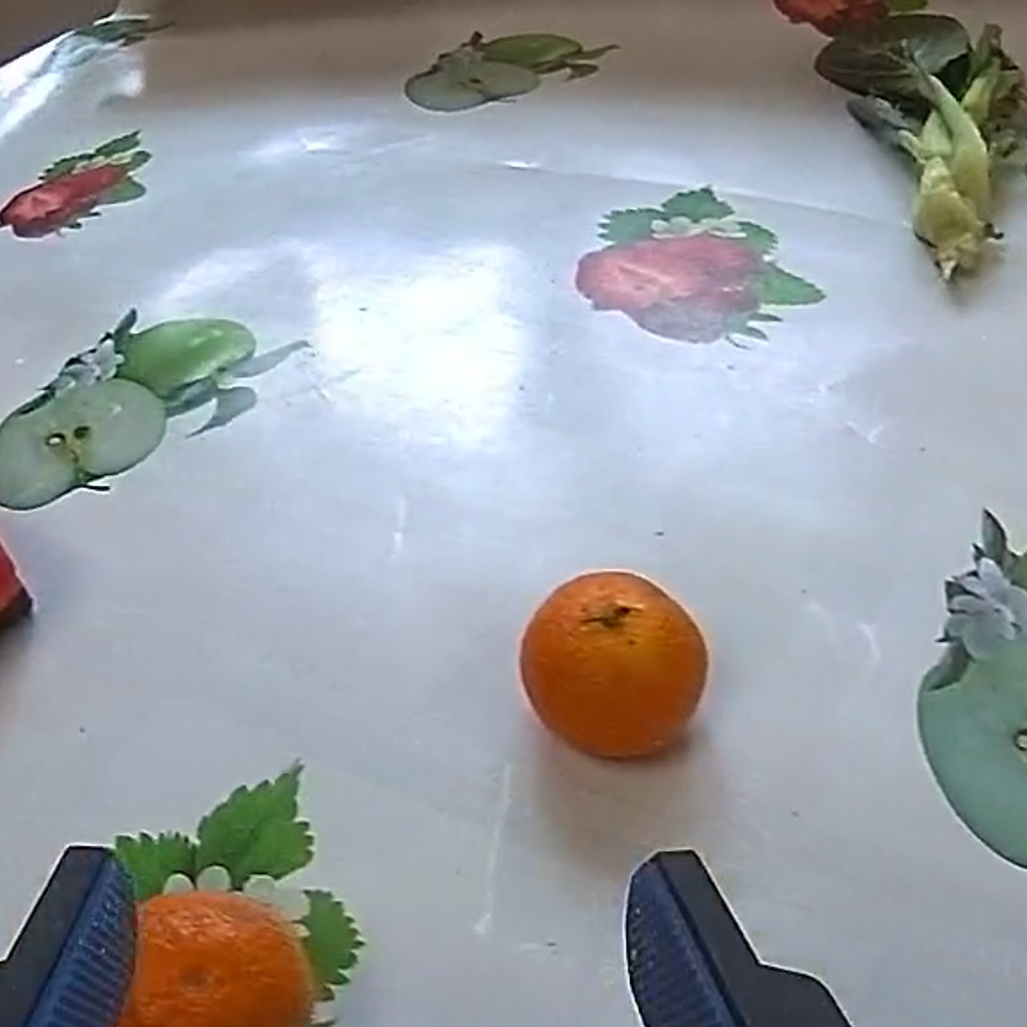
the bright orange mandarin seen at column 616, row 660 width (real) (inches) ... 1.4
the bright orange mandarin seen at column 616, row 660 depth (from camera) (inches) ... 7.5
